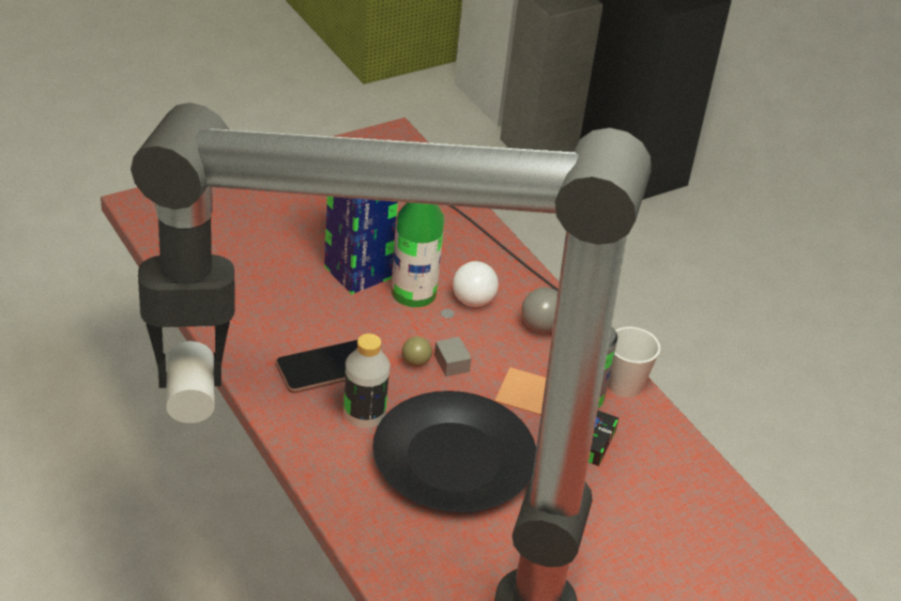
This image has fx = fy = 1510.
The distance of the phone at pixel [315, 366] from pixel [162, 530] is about 0.90 m.
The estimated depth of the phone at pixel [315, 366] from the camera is 2.09 m.
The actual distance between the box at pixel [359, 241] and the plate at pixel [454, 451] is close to 0.36 m.
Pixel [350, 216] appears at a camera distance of 2.14 m.
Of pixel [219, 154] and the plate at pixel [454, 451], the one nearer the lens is pixel [219, 154].
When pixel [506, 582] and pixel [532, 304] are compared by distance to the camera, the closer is pixel [506, 582].
